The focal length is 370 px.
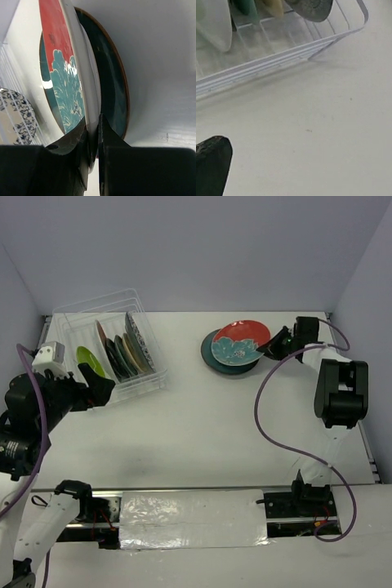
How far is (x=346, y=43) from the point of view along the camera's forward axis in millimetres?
522

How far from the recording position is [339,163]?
465 millimetres

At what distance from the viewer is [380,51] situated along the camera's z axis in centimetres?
53.5

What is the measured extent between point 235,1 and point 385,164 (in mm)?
279

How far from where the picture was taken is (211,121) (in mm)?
437

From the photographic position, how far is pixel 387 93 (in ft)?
1.698

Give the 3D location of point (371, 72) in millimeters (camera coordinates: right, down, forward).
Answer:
(113, -36, 521)

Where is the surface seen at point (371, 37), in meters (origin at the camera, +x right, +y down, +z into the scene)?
(0.116, -0.090, 0.538)

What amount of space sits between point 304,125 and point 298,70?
0.247 feet

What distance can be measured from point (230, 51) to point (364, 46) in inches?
7.57

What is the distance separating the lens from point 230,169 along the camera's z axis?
427mm

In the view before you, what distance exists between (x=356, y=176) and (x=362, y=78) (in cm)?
14.0

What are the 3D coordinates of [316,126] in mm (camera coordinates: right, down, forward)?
(30, 37, 472)

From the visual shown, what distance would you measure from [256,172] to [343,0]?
282 millimetres

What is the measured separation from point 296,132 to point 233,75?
107 millimetres

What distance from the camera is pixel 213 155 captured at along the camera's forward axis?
0.137 m

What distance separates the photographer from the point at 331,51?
0.511 metres

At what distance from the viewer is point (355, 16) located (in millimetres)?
541
